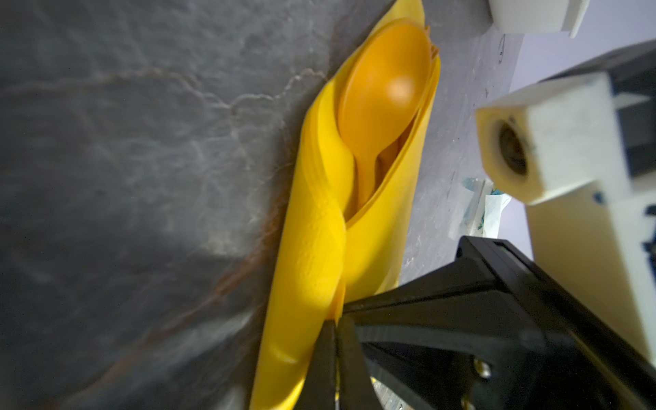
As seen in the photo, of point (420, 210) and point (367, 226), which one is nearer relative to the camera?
point (367, 226)

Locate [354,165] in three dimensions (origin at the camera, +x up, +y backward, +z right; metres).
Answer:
(0.014, -0.096, 0.009)

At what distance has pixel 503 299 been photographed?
0.291ft

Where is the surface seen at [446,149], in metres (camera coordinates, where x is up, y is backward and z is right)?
(0.045, -0.213, 0.105)

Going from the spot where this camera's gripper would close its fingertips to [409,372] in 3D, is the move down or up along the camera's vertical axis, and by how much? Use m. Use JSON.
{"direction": "down", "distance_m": 0.024}

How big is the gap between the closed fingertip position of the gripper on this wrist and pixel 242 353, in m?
0.034

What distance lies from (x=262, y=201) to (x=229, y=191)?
0.036 ft

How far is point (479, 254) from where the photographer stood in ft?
0.388

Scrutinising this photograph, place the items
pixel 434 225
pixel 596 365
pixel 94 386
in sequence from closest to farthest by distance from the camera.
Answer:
1. pixel 94 386
2. pixel 596 365
3. pixel 434 225

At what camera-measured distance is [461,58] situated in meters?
0.184

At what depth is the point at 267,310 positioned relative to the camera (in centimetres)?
8.4

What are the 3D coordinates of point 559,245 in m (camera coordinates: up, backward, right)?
(-0.016, -0.088, 0.087)

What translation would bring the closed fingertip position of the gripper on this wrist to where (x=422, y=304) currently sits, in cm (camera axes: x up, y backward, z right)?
(1.0, -0.5, 3.9)

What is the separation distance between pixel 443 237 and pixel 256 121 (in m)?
0.301

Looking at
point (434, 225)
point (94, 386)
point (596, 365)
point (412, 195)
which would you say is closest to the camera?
point (94, 386)

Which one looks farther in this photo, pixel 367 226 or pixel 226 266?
pixel 367 226

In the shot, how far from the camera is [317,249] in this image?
7.4cm

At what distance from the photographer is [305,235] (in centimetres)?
7.3

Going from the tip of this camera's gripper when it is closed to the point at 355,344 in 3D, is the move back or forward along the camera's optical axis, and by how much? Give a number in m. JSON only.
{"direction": "back", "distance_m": 0.018}

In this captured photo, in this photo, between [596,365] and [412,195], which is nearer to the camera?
[596,365]

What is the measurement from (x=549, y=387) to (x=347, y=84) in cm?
12.2

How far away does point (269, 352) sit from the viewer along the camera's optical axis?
81mm

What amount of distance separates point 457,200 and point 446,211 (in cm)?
5.3

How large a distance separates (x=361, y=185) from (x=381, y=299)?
0.169 feet

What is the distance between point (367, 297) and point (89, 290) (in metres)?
0.096

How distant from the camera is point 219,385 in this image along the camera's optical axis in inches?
2.96

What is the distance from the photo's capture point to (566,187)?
65 millimetres
